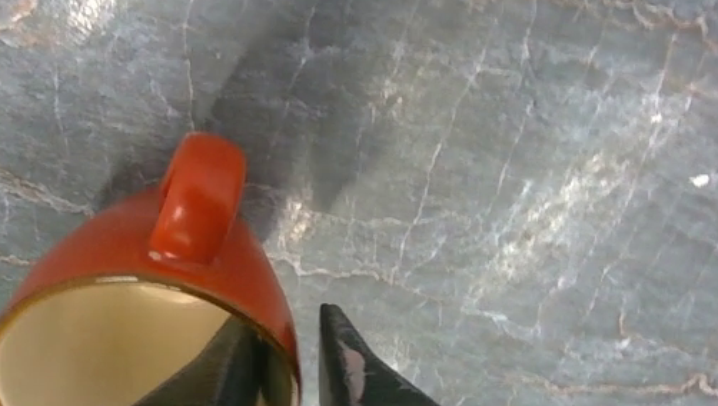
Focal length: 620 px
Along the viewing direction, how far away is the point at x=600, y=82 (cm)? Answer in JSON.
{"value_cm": 15.3}
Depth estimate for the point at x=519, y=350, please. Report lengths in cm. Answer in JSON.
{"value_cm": 19.9}
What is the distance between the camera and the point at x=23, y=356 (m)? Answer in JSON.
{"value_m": 0.116}
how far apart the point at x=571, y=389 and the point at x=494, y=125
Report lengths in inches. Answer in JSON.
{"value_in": 4.1}
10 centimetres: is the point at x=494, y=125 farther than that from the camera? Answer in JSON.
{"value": true}
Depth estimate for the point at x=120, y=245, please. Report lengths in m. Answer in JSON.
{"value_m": 0.110}
